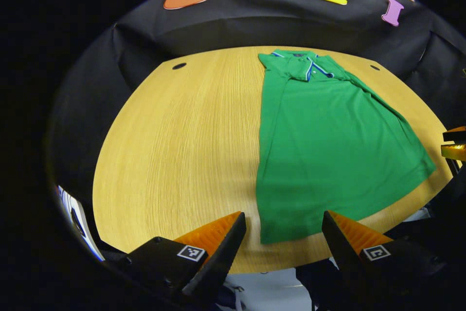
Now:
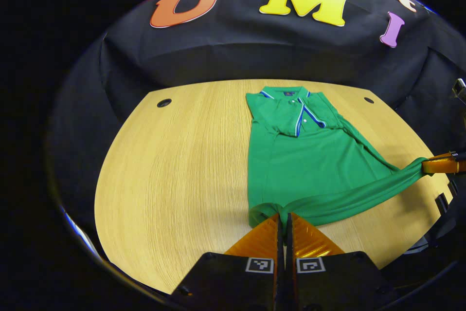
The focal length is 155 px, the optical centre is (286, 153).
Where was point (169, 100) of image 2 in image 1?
[184, 63]
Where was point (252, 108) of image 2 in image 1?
[265, 62]
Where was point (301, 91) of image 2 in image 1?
[310, 54]
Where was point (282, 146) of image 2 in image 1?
[294, 86]
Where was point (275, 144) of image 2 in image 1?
[287, 85]
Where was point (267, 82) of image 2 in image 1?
[277, 47]
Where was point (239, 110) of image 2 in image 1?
[252, 66]
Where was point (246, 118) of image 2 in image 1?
[259, 71]
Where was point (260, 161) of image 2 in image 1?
[274, 96]
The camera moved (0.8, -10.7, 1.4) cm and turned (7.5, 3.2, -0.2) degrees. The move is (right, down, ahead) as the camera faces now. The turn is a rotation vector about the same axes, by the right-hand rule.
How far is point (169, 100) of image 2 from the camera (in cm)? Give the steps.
Match in image 1: (184, 63)
Lens distortion: too large to triangulate
Estimated depth ≈ 39.7 cm
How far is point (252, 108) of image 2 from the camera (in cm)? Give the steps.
Match in image 1: (265, 62)
Lens distortion: too large to triangulate
Estimated depth ≈ 39.8 cm
